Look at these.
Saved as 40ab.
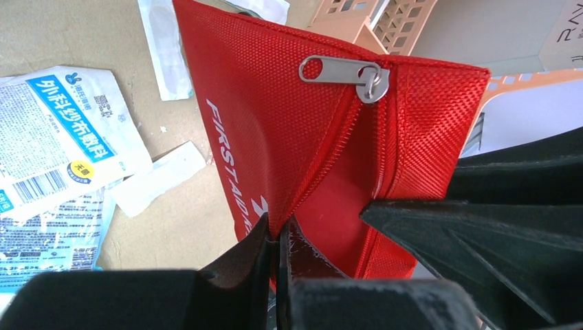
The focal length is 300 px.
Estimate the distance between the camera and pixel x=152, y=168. 28.0 centimetres
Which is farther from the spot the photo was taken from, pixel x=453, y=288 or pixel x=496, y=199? pixel x=496, y=199
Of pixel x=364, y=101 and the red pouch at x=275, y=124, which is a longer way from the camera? the red pouch at x=275, y=124
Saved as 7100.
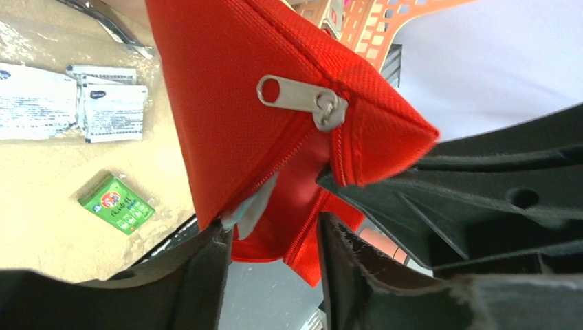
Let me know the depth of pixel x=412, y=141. 8.9 centimetres
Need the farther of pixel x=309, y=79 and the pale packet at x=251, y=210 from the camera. the pale packet at x=251, y=210
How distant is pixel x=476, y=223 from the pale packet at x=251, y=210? 10.6 centimetres
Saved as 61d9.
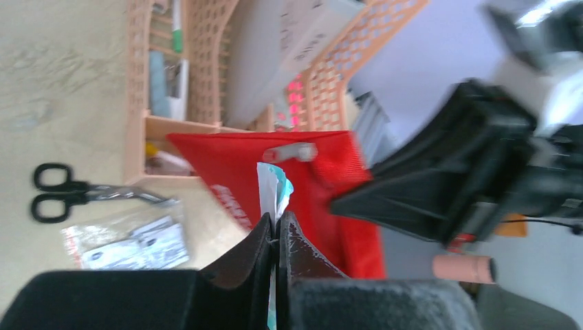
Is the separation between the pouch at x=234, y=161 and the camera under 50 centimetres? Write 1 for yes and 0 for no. 1
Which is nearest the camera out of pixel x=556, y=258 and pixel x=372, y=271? pixel x=372, y=271
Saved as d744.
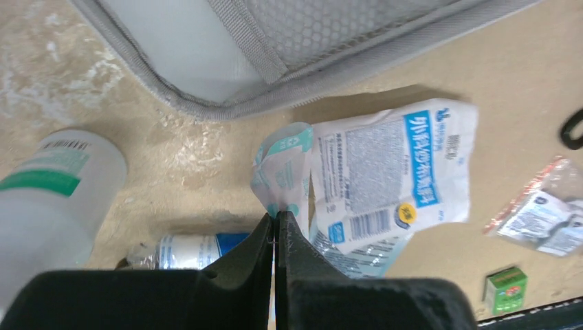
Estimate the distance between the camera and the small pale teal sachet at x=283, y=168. 12.9 centimetres
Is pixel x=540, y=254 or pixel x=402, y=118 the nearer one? pixel x=402, y=118
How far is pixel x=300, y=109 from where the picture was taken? 17.7 centimetres
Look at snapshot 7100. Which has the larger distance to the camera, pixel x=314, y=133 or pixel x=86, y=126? pixel x=86, y=126
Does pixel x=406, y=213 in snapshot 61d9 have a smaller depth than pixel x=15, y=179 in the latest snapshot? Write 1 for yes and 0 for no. 0
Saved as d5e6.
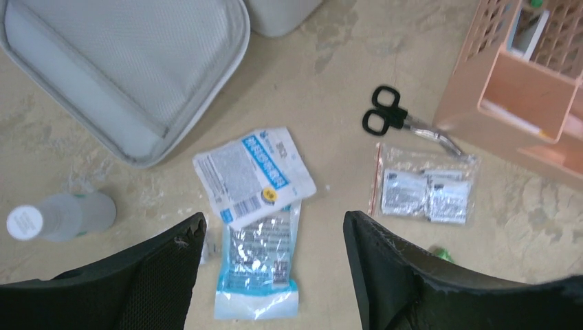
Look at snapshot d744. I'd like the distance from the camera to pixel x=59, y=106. 15.3 centimetres
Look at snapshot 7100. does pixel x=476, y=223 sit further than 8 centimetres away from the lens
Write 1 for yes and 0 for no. 1
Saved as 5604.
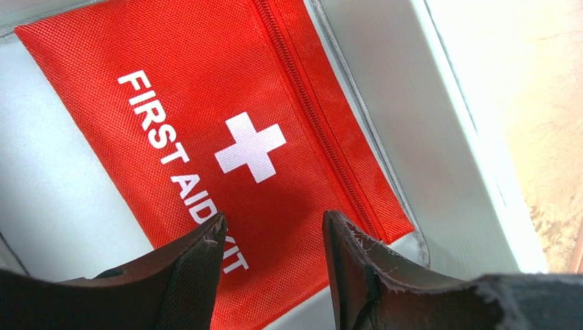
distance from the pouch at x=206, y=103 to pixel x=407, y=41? 9.7 centimetres
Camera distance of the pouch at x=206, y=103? 14.5 centimetres
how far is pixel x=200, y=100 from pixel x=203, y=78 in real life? 1.1 centimetres
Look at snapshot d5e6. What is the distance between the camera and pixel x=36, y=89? 34.7 centimetres
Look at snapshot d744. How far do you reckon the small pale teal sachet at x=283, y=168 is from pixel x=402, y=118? 8.6 centimetres
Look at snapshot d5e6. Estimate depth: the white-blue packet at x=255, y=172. 32.7 centimetres
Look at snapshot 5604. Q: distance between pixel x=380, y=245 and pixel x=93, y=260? 14.3 centimetres
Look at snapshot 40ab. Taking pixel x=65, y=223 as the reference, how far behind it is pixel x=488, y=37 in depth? 5.0 centimetres
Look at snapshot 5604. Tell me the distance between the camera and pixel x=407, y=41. 12.8 centimetres
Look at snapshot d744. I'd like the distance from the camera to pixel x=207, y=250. 19.4 centimetres
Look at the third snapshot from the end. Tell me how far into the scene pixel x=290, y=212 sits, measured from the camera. 13.6 centimetres
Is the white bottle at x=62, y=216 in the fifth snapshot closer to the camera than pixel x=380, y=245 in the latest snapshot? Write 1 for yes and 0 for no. 0
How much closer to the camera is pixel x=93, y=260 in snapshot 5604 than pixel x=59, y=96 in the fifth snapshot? 18.6 centimetres
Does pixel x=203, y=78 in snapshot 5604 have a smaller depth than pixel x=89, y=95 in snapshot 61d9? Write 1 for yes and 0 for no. 1
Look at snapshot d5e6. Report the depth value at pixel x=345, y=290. 34.5 centimetres
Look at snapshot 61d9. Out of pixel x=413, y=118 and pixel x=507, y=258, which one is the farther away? pixel x=507, y=258
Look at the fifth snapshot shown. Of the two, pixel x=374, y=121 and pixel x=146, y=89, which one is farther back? pixel x=374, y=121
